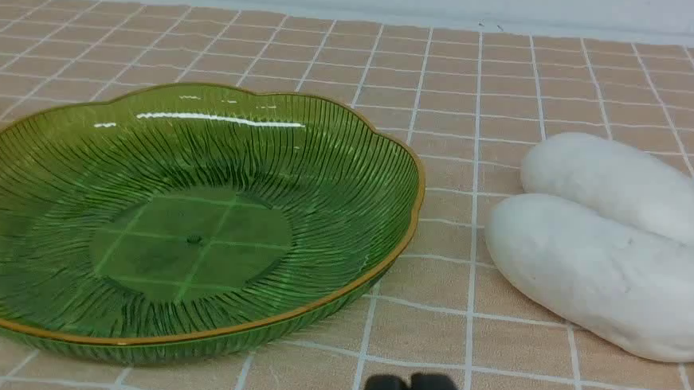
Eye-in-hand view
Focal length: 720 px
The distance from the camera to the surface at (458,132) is 53.9 cm.
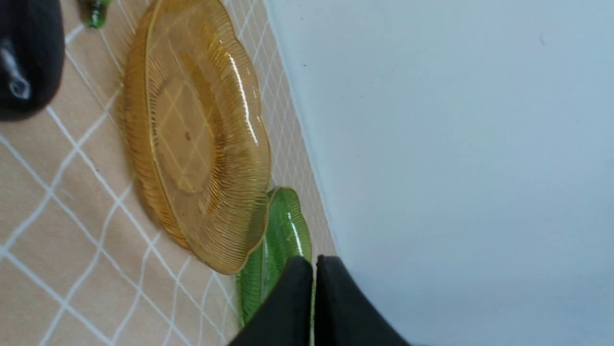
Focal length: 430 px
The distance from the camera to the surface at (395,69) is 81.0 cm.
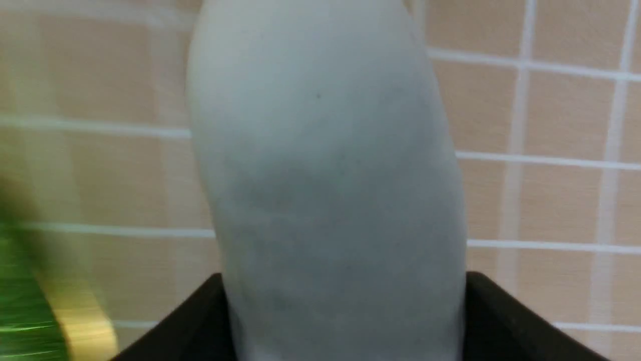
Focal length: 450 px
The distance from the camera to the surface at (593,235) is 22.3 cm.
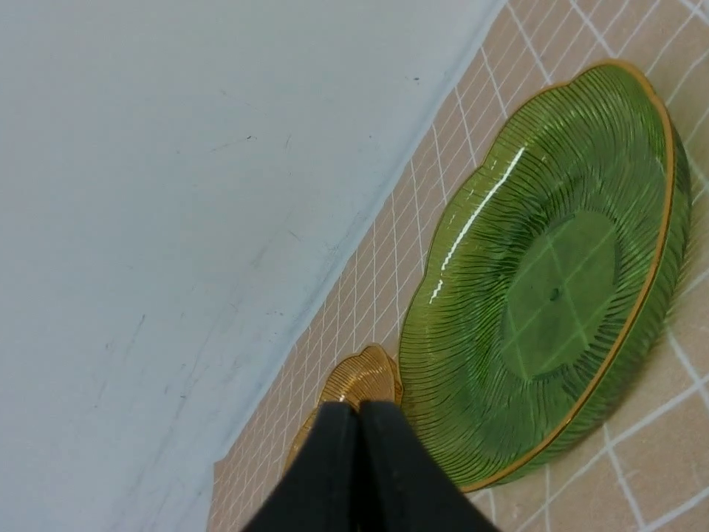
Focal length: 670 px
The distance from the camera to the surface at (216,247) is 91.3 cm.
